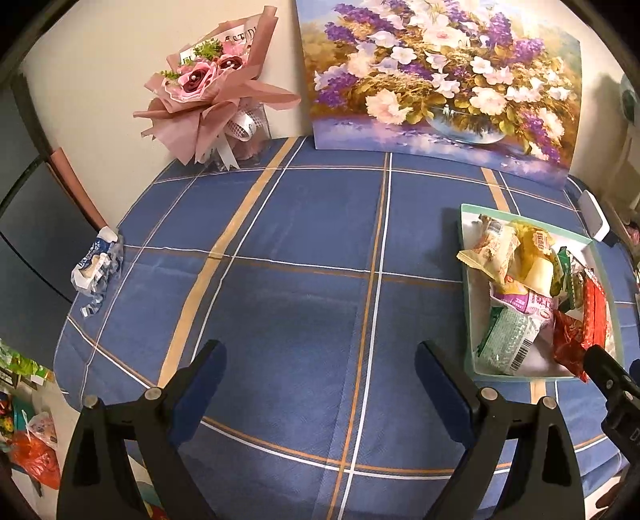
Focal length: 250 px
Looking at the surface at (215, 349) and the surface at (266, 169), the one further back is the surface at (266, 169).
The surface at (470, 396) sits 66 millimeters from the camera.
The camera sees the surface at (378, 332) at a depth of 246 millimeters.
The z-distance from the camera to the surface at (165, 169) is 602 millimeters.
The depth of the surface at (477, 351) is 202 millimeters.
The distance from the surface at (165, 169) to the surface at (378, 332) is 750 millimeters.
